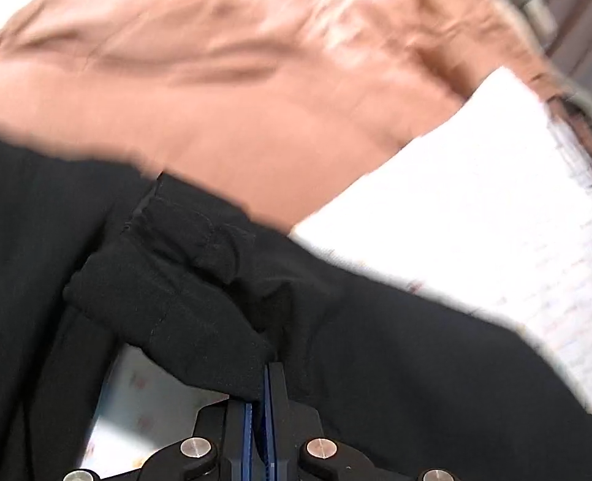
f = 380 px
What's the camera depth reading for pixel <393, 406>? Its depth is about 14.8 cm.
How far is pixel <550, 340> from me, looking through this camera? The depth is 24.9 cm.
Check whether the distance from the camera to pixel <561, 204> exceeds 21 cm. Write 1 for yes and 0 for no. 1
Say which is nearer to the lens: pixel <172, 326> or pixel <116, 145>. Pixel <172, 326> is in front.
Do you think pixel <73, 262> or pixel <391, 227> is closer to the camera? pixel <73, 262>
